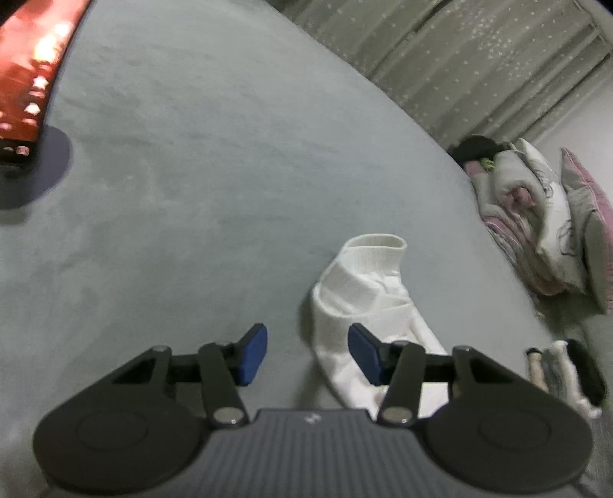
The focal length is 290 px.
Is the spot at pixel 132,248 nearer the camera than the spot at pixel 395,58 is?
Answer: Yes
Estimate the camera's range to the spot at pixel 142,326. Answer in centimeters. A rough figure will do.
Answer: Roughly 12 cm
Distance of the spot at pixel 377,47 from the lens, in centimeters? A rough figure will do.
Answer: Roughly 173 cm
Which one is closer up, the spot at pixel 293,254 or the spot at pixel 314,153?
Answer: The spot at pixel 293,254
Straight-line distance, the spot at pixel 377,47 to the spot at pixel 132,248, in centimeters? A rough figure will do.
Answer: Roughly 241 cm
